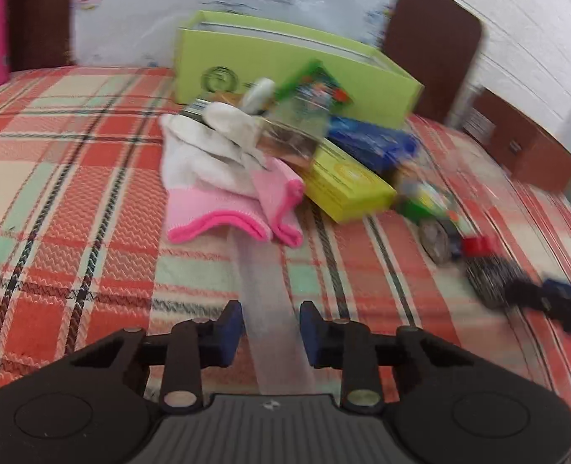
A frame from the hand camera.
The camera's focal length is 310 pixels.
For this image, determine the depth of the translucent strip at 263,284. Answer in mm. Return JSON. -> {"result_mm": 181}
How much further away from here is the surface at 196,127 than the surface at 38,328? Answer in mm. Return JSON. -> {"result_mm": 113}
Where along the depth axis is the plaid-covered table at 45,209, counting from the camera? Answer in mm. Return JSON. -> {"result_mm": 171}
